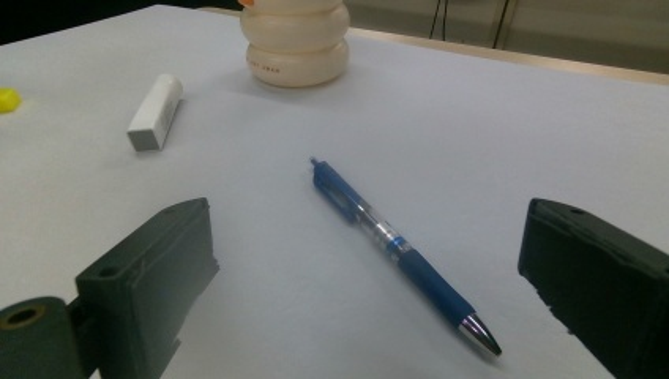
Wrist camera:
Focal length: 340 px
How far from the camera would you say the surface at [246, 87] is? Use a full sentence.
The depth of the surface at [246, 87] is 33 centimeters.
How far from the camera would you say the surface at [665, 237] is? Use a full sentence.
The depth of the surface at [665, 237] is 18 centimeters.
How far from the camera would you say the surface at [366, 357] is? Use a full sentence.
The depth of the surface at [366, 357] is 14 centimeters.
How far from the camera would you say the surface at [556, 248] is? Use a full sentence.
The depth of the surface at [556, 248] is 8 centimeters.
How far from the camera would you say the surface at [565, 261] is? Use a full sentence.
The depth of the surface at [565, 261] is 8 centimeters.
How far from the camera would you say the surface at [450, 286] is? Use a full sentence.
The depth of the surface at [450, 286] is 15 centimeters.
